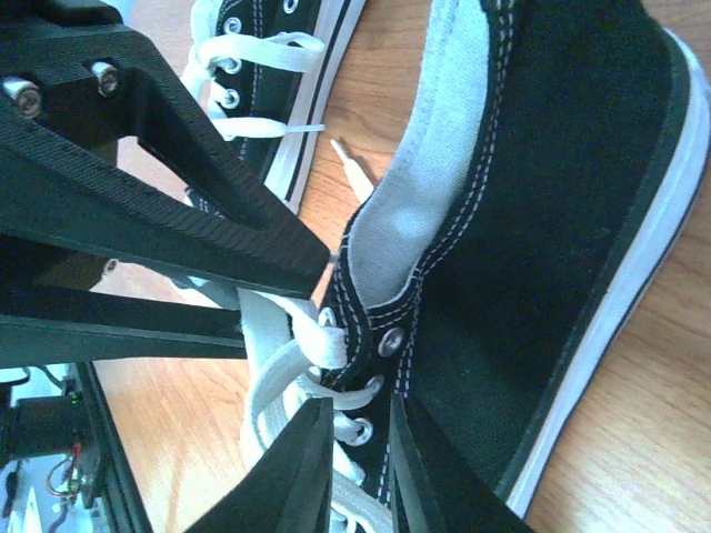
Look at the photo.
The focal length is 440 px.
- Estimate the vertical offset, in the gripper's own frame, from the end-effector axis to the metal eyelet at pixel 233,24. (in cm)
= up: 8.7
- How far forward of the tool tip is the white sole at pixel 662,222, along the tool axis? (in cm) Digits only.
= 2.4
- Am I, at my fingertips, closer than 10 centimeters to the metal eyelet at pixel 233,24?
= No.
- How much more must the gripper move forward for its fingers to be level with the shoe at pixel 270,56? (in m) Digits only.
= 0.138
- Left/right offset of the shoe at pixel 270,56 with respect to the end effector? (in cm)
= left: 4.1
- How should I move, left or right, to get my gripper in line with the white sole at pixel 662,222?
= right
